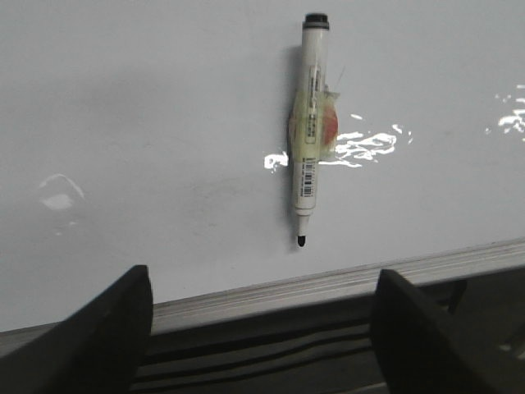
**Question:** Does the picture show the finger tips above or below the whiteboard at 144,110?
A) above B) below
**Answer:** B

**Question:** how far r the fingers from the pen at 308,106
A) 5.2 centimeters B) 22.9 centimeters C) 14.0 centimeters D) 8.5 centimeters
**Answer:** C

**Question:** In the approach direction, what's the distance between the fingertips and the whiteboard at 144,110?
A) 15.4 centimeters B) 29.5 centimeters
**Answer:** A

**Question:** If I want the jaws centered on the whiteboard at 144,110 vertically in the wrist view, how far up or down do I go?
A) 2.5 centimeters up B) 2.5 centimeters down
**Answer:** A

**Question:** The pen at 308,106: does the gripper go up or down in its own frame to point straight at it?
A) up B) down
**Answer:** A

